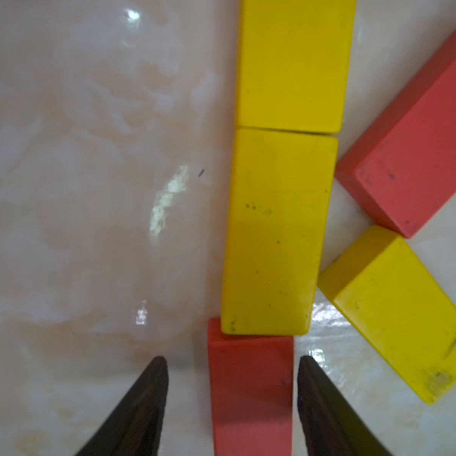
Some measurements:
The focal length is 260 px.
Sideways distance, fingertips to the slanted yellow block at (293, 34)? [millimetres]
Right 15 millimetres.
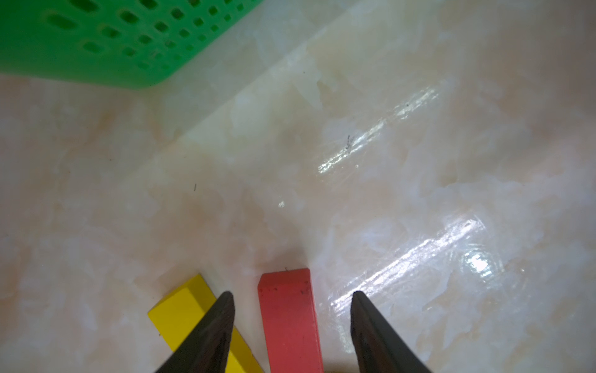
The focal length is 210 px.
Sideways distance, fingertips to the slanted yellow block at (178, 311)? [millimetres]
Left 65 millimetres.
